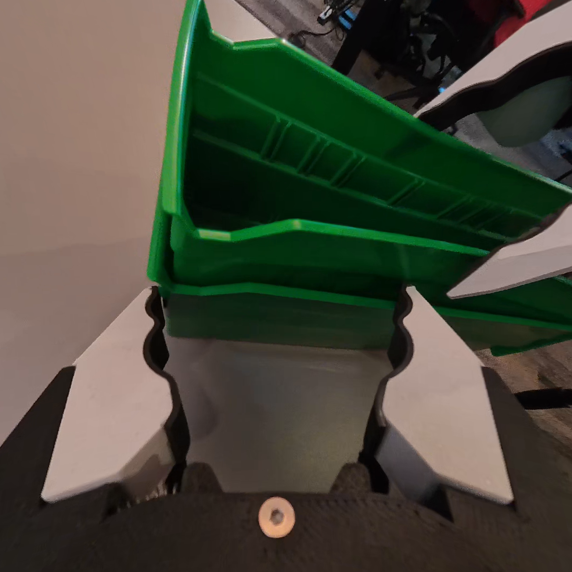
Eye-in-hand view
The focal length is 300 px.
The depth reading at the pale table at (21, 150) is 20.3 cm.
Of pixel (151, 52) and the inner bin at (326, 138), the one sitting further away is pixel (151, 52).
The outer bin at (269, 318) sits 15.3 cm from the camera.
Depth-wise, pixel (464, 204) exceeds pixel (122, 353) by 12.8 cm.
